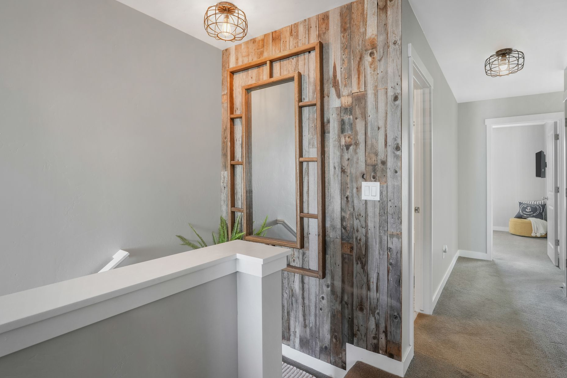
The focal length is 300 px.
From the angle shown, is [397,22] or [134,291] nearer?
[134,291]

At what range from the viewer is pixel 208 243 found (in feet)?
8.23

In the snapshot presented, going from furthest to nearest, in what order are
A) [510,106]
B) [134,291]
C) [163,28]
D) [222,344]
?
[510,106]
[163,28]
[222,344]
[134,291]

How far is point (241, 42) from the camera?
8.16 feet

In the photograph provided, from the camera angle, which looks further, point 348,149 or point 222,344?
point 348,149

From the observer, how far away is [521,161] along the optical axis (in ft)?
20.6

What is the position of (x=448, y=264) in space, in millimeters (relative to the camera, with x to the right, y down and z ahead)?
(2052, 933, 3673)

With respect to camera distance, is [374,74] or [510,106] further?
[510,106]

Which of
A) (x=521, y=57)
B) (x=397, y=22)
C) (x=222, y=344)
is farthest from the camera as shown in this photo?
(x=521, y=57)

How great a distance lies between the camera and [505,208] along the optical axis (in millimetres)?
6428

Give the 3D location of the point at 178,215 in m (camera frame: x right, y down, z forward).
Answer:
(-0.79, 0.20, 2.29)

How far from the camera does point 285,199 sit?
2211 mm

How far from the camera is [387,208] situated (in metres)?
1.76

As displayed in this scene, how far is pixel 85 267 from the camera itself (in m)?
1.77

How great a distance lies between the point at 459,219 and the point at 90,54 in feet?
16.0

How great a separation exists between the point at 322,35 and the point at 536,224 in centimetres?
600

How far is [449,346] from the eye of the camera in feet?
7.03

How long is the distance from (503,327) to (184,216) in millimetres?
2699

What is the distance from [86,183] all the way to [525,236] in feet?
23.3

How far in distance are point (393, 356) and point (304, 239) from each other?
885 millimetres

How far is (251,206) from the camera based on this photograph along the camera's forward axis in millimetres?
2404

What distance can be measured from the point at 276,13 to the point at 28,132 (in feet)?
5.30

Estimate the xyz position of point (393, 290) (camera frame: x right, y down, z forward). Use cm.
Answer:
(65, 60, 175)
